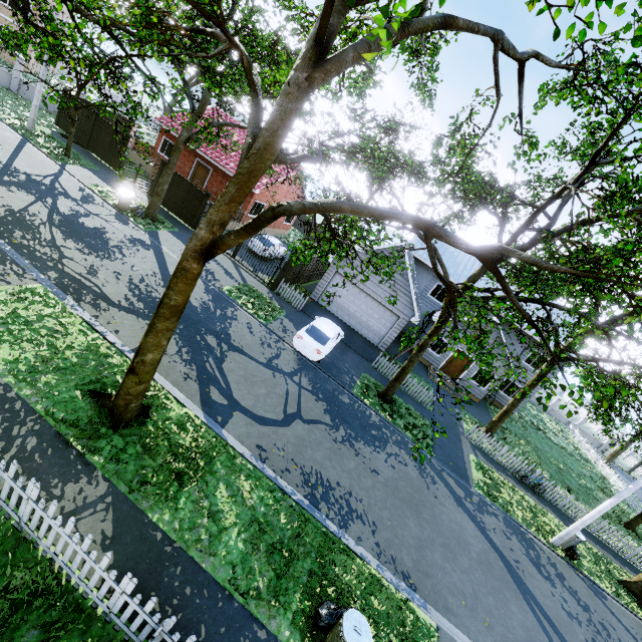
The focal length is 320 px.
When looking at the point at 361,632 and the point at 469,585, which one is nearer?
the point at 361,632

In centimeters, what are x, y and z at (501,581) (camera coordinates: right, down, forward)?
(589, 851, 1050)

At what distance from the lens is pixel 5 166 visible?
1448 centimetres

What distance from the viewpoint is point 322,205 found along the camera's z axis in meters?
5.36

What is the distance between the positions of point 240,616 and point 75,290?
33.7 feet

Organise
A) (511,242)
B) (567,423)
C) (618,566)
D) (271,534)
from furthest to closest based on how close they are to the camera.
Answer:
(567,423)
(618,566)
(511,242)
(271,534)

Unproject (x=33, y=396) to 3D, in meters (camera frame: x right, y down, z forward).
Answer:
(-6.21, 1.64, 6.94)

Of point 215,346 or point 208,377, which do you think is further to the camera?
point 215,346

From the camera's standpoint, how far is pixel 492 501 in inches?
566

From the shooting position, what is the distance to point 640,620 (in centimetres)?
1327

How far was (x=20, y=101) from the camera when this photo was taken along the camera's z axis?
75.2ft

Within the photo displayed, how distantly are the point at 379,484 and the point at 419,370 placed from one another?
43.4ft

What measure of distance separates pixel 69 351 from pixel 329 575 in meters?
8.53

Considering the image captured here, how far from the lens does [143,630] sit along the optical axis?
15.2ft

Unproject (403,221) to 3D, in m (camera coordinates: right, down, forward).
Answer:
(1.34, -1.61, 5.19)

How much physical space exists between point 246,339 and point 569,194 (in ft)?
45.5

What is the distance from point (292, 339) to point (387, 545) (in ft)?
31.6

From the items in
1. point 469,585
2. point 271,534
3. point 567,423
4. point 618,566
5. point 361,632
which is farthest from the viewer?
point 567,423

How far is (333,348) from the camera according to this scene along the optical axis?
59.2 feet

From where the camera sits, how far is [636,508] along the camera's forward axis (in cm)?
2409

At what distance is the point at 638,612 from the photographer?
13461 mm

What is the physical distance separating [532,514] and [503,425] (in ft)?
28.4

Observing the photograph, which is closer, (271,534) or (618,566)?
(271,534)
